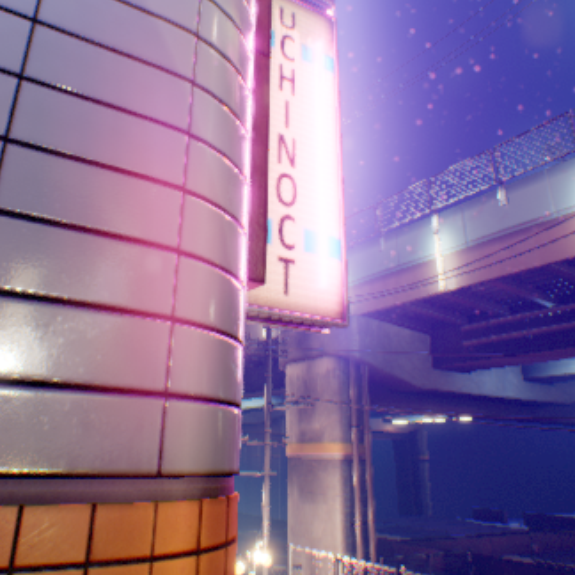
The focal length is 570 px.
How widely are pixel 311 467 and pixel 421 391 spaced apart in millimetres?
5266

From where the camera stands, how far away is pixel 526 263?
15.6 meters

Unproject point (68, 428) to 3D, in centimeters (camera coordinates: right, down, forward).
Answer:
(-72, 44, 193)

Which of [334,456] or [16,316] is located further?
[334,456]

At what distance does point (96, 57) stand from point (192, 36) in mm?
541

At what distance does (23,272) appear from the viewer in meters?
1.93

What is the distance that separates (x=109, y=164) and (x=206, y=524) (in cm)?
141

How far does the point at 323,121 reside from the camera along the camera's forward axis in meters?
5.44

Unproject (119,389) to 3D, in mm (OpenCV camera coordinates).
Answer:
(-594, 340, 2054)

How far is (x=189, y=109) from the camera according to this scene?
2483 mm

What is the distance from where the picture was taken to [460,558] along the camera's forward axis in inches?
976

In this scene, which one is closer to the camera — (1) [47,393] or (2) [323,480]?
(1) [47,393]

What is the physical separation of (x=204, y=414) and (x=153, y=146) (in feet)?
3.63

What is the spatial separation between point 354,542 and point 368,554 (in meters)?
0.67

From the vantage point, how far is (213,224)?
2515mm

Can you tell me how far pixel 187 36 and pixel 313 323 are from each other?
9.83ft

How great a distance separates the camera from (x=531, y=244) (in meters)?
15.6

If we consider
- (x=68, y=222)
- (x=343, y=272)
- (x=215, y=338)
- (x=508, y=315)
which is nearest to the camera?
(x=68, y=222)

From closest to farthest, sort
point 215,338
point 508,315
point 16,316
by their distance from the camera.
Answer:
point 16,316 < point 215,338 < point 508,315

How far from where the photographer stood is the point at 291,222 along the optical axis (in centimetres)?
492

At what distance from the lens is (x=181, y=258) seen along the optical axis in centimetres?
232

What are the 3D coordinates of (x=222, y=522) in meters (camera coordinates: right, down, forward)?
(-0.26, 0.89, 2.39)

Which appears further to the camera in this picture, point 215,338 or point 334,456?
point 334,456
